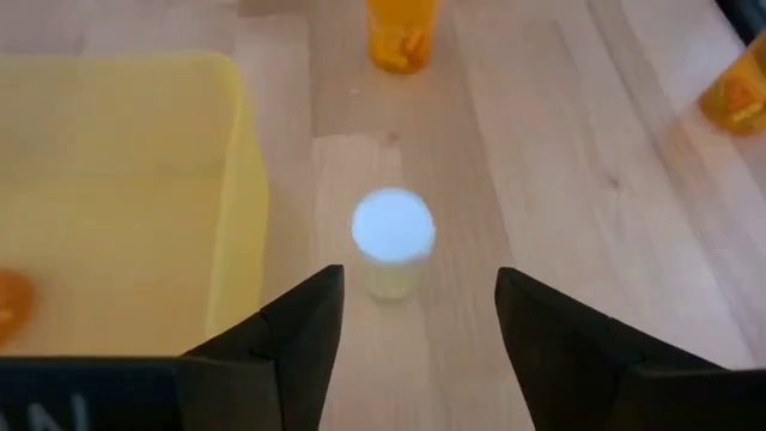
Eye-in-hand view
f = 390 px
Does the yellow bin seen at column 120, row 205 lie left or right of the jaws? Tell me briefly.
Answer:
My answer: left.
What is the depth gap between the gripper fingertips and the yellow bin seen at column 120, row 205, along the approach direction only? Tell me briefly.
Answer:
Looks like 8.6 centimeters.
